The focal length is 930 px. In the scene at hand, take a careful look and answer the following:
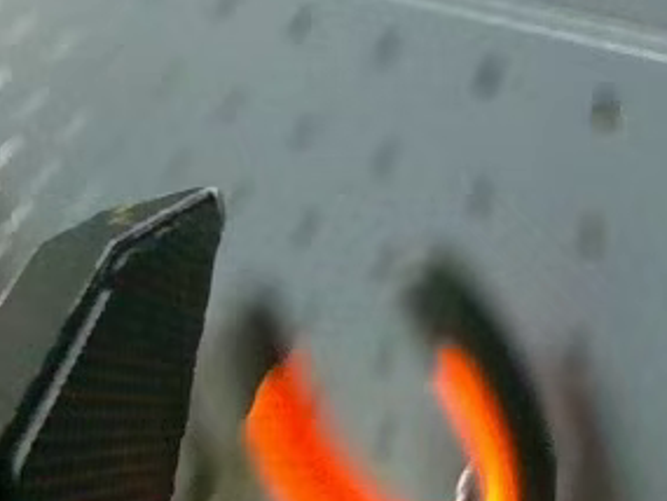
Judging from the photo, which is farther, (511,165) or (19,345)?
(511,165)

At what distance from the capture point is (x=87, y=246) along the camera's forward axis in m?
0.083

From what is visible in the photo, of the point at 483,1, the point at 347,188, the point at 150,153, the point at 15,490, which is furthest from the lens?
the point at 150,153

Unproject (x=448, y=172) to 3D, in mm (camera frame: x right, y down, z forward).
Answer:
(21, -15, 169)

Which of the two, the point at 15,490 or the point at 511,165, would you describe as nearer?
the point at 15,490

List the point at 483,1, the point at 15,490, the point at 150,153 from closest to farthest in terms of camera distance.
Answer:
the point at 15,490
the point at 483,1
the point at 150,153

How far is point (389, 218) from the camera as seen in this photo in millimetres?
181

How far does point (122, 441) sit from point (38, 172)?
20.8 centimetres

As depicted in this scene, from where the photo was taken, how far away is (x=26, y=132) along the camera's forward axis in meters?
0.268

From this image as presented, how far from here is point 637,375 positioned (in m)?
0.155

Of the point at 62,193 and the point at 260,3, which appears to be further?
the point at 62,193

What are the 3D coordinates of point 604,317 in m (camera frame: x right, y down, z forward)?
(0.046, 0.011, 0.156)

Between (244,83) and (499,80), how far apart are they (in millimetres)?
64

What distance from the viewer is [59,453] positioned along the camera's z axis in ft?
0.221

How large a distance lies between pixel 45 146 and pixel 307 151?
10.3 cm

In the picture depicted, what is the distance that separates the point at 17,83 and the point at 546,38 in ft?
0.551

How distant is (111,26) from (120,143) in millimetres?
30

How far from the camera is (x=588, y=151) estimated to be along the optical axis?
0.149 meters

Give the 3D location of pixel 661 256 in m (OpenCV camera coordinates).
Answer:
(0.053, 0.001, 0.146)

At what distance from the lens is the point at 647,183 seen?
0.471 feet

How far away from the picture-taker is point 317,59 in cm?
18.2

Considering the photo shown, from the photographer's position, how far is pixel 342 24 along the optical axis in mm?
175

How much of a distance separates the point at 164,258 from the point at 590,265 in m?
0.091
